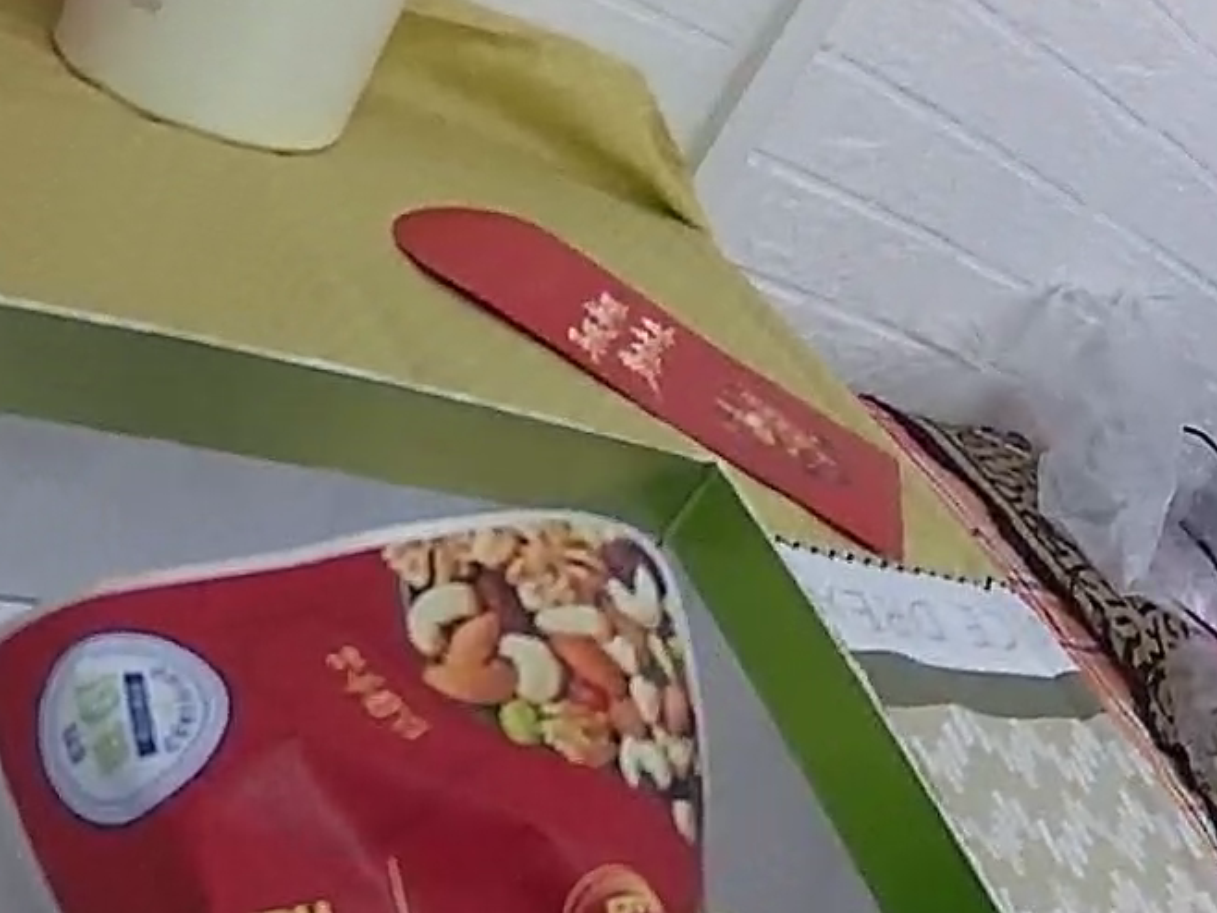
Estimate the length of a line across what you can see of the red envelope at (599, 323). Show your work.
Real span ≈ 22.8 cm
Endpoints: (416, 209), (900, 512)
Span in pixels = √((900 − 416)² + (512 − 209)²) = 571 px
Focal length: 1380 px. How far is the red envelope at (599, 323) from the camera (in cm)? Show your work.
Distance from the camera = focal length × real span ÷ span in pixels = 1380 × 22.8 ÷ 571 = 55.1 cm
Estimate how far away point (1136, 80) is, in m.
0.805
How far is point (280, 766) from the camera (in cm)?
15.6
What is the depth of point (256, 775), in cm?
15.4
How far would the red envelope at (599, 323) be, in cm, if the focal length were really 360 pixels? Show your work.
Distance from the camera = focal length × real span ÷ span in pixels = 360 × 22.8 ÷ 571 = 14.4 cm
